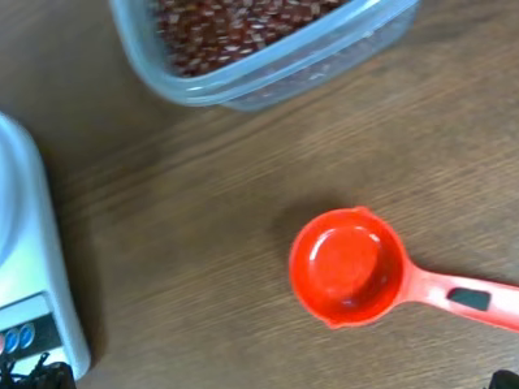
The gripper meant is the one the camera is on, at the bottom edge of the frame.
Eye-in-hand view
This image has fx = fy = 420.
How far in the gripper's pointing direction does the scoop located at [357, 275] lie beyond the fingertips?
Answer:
12.6 cm
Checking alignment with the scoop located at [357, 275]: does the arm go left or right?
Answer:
right
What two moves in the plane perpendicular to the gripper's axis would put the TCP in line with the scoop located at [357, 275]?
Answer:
right by 3.8 cm; down by 4.4 cm
